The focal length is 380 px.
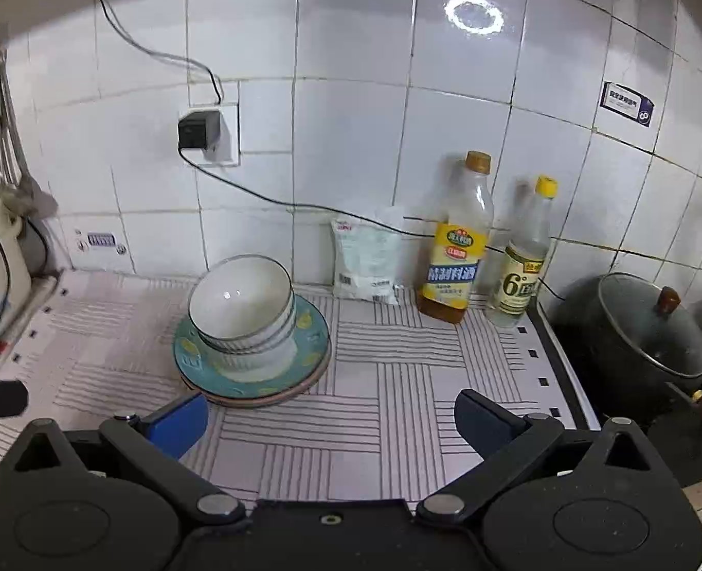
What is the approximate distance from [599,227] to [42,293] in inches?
39.04

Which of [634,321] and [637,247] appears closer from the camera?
[634,321]

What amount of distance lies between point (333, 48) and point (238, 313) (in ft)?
1.19

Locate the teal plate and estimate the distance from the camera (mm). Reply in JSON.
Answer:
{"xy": [310, 358], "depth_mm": 460}

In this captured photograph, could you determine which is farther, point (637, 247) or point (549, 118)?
point (637, 247)

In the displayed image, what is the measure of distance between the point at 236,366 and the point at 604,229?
615mm

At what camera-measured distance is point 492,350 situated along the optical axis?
0.53 metres

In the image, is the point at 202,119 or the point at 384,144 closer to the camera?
the point at 202,119

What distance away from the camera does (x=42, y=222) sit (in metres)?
0.56

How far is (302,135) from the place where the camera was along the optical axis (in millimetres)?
509

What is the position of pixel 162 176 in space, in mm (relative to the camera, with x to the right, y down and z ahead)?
(-284, -171, 532)

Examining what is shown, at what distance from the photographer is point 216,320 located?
16.73 inches

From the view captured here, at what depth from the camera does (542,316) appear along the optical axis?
0.61m

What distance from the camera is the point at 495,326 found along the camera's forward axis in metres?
0.57

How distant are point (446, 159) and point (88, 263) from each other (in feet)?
2.12

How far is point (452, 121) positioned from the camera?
1.617 ft

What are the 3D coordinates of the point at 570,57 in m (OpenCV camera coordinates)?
(0.313, -0.324, 0.417)

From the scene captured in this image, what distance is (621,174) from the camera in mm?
507
